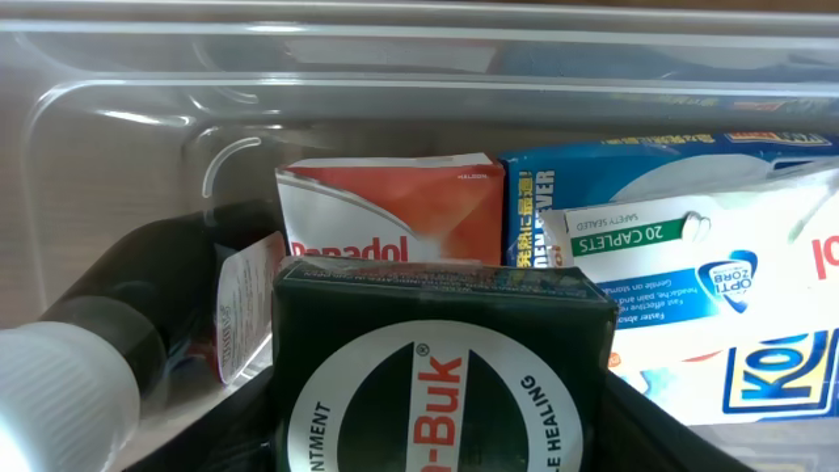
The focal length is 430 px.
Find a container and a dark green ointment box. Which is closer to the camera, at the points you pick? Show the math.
Container: at (150, 80), depth ≈ 15.7 cm
Dark green ointment box: at (441, 358), depth ≈ 7.5 cm
Comparison: 7.5 < 15.7
Closer to the camera: dark green ointment box
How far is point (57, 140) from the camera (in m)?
0.16
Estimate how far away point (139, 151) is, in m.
0.16
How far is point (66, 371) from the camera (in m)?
0.07
